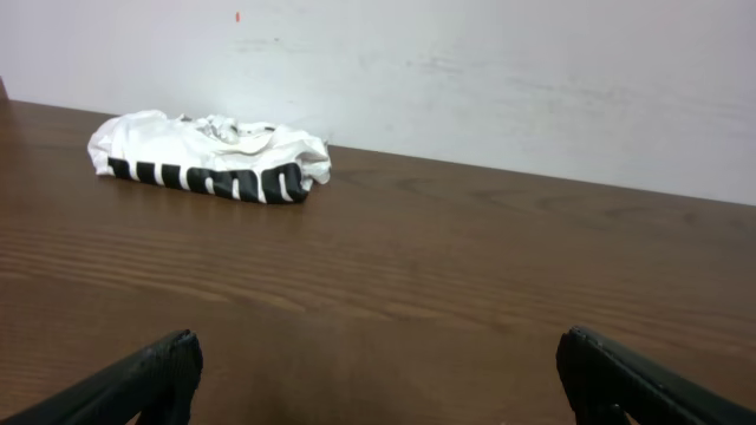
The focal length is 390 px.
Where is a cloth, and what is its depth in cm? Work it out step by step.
Location: (255, 163)
Opposite edges: (92, 136), (328, 173)
Size in pixels = sqrt((328 - 92)^2 + (173 - 136)^2) = 239 px
Real size: about 29.3 cm
Depth = focal length * real size / size in pixels = 390 * 29.3 / 239 = 47.8 cm
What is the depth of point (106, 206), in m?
0.400
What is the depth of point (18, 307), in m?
0.282
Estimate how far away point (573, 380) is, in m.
0.090
